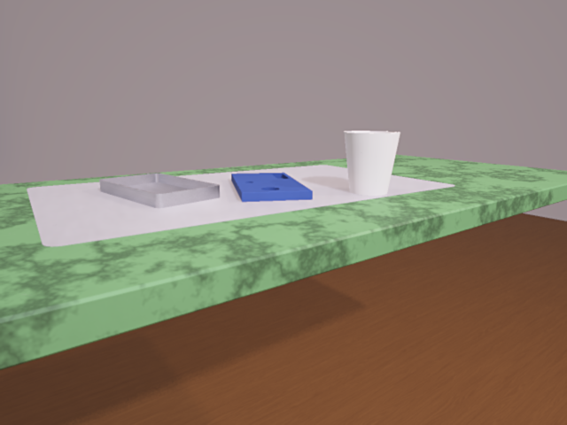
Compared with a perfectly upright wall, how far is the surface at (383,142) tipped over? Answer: 8°
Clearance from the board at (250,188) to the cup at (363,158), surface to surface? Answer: 2.6 inches
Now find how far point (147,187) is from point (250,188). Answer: 6.5 inches
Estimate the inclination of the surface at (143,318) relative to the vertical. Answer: 0°
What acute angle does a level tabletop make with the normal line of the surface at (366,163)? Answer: 8°
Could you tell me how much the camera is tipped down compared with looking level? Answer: 14°
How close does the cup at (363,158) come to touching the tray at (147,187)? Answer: 7.2 inches
